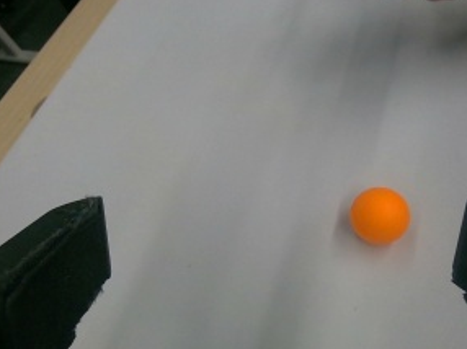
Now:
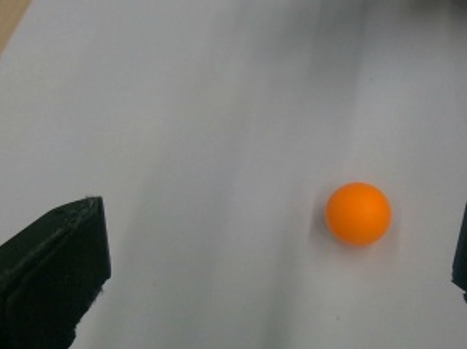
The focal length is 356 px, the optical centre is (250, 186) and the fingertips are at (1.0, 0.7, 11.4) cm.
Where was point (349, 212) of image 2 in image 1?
[372, 213]
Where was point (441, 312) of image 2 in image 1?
[451, 312]
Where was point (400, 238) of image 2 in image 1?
[418, 240]
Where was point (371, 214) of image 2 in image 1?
[391, 216]
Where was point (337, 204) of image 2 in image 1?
[361, 206]
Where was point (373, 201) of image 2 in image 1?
[393, 204]
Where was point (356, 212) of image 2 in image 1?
[378, 214]
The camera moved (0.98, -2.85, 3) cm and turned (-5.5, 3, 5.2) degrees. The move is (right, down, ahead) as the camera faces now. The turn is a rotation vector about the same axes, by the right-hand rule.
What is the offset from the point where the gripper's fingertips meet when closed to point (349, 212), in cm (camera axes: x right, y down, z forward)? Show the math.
Match in image 1: (372, 213)
Lens distortion: small
With the camera's turn undone = (372, 213) rotated by (5.5, -3, -5.2) degrees = (352, 169)
Parallax in y = 169 - 212 = -43 px
Pixels from centre = 169 - 186 = -17 px
Depth = (focal length × move down - pixels from centre × move ahead) / parallax = (356 × (-2.85) - (-17) × 3) / (-43) = (-1014.6 - (-51)) / (-43) = -963.6 / (-43) = 22.4 cm
Right of the camera = (x - centre x) × depth / focal length = (349 - 250) × 22.4 / 356 = 6.2 cm
Down from the camera = (y - centre y) × depth / focal length = (212 - 186) × 22.4 / 356 = 1.6 cm
Offset = (right, down, depth) - fingertips = (6.2, 1.6, 22.4) - (1.0, 0.7, 11.4) = (5.2, 0.9, 11.0) cm
Is that point where the fingertips would close? no
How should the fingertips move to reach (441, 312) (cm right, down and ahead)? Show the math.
Match in image 1: (451, 312)
Lens distortion: small
With the camera's turn undone = (451, 312) rotated by (5.5, -3, -5.2) degrees = (431, 255)
Parallax in y = 255 - 312 = -57 px
Pixels from centre = 255 - 186 = 69 px
Depth = (focal length × move down - pixels from centre × move ahead) / parallax = (356 × (-2.85) - 69 × 3) / (-57) = (-1014.6 - 207) / (-57) = -1221.6 / (-57) = 21.4 cm
Right of the camera ≈ 11.6 cm
Down from the camera ≈ 7.7 cm
Offset = (right, down, depth) - fingertips = (11.6, 7.7, 21.4) - (1.0, 0.7, 11.4) = (10.6, 7.0, 10.0) cm
Is that point where the fingertips would close? no
